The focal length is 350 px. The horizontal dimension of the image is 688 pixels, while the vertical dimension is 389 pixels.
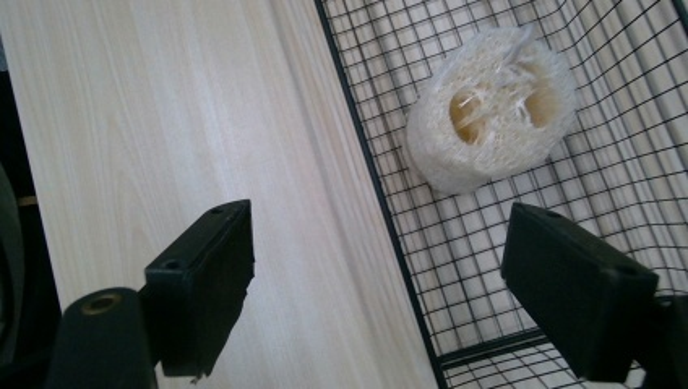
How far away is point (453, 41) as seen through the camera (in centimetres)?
23.5

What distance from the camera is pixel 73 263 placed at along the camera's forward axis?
0.826 ft

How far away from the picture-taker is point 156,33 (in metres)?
0.261

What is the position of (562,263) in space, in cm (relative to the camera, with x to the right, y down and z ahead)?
(4.7, 1.5, 7.6)

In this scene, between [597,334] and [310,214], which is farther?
[310,214]

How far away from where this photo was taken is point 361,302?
0.227 meters

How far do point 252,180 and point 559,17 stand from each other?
23.0 cm

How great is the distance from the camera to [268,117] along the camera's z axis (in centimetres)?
24.6

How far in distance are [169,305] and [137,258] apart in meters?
0.216

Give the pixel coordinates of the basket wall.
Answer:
(387,201)

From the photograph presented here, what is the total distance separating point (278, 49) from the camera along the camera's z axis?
0.249m

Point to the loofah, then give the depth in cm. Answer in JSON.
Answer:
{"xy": [490, 111], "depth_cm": 15.0}

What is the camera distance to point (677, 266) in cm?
20.9

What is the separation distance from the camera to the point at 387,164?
233 mm

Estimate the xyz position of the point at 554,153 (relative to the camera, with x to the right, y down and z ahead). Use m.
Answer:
(0.133, -0.026, 0.222)

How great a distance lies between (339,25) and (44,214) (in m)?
0.255

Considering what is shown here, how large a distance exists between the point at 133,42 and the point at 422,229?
25.1 cm

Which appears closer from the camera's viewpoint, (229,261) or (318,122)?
(229,261)

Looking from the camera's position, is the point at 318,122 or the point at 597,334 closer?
the point at 597,334
